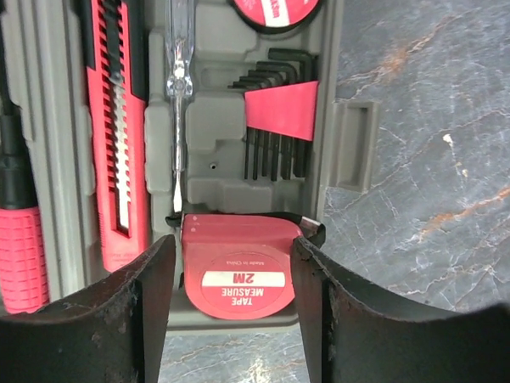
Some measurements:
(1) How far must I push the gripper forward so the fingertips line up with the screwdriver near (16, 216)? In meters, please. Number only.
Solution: 0.011
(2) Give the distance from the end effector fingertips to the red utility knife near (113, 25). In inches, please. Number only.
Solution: 4.2
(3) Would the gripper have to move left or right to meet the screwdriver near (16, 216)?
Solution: left
